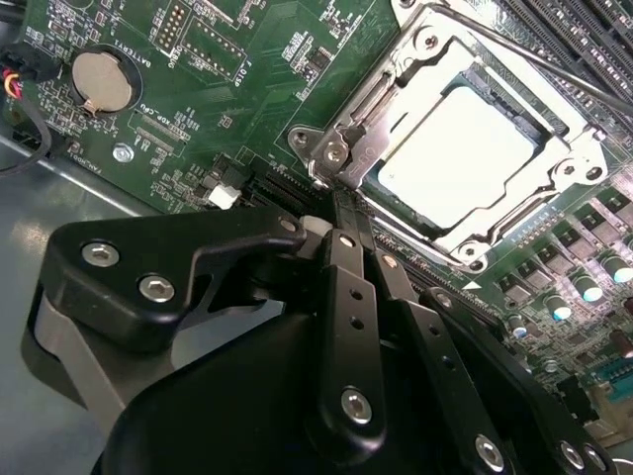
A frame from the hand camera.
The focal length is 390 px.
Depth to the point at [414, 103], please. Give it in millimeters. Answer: 128 millimeters
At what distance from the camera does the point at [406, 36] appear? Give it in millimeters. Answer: 119 millimeters
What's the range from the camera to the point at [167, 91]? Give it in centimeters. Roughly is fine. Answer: 14 centimeters
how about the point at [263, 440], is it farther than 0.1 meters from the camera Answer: no
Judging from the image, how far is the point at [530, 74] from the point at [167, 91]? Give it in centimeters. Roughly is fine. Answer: 12 centimeters
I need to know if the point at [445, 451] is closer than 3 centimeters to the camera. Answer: no
